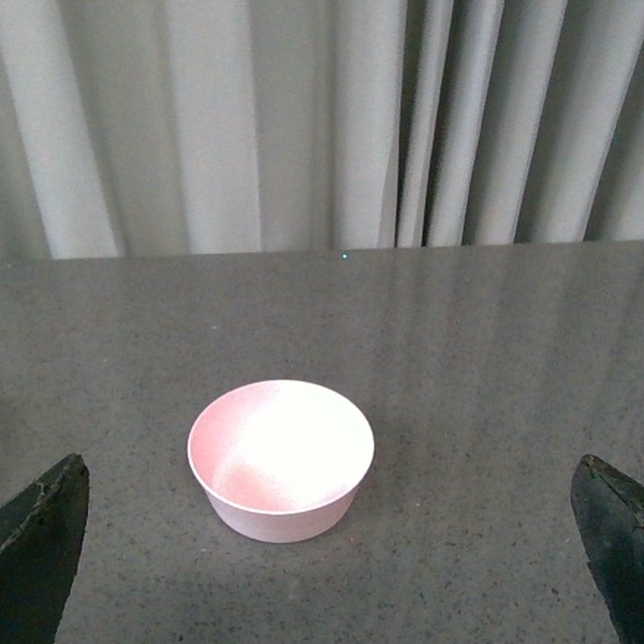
[request] What distance separates the bowl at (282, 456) from the camera? Measure in m. Answer in a sentence.
[reply] In this image, the depth of the bowl is roughly 0.438 metres.
[request] Sideways adjustment for the bowl? Measure in m. Answer in a sentence.
[reply] The left/right gap between the gripper fingers and the bowl measures 0.009 metres to the left.
